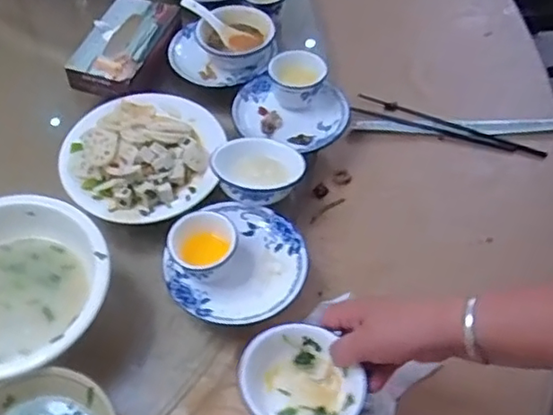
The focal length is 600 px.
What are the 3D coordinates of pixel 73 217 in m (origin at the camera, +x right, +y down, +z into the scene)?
(-0.229, 0.011, 0.652)

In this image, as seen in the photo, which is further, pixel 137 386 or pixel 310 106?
pixel 310 106

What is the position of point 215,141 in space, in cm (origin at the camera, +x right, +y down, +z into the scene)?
(-8.3, -8.7, 79.8)

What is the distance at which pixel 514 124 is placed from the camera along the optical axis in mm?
875

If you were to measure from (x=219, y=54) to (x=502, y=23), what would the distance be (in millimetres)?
526

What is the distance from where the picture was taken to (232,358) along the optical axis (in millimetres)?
679

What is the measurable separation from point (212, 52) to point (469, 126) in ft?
1.234

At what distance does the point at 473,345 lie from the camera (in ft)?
1.611

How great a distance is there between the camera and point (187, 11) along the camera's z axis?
908 millimetres

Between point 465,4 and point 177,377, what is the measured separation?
819 millimetres

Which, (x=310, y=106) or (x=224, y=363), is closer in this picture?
(x=224, y=363)

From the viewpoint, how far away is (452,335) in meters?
0.506

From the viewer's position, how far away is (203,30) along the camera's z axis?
87.9 centimetres

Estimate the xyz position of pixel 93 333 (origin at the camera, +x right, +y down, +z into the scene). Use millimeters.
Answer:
(-205, 142, 647)

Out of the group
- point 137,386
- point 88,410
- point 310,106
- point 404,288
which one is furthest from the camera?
point 310,106

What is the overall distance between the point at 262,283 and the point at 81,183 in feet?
0.872

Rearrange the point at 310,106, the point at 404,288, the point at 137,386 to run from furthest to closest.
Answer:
the point at 310,106, the point at 404,288, the point at 137,386

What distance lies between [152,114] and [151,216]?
0.176m

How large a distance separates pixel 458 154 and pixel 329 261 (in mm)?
255

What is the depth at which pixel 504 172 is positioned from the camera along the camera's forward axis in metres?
0.854

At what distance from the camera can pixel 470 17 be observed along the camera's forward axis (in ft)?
3.635

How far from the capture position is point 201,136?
31.59 inches

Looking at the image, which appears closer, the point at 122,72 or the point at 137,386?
the point at 137,386
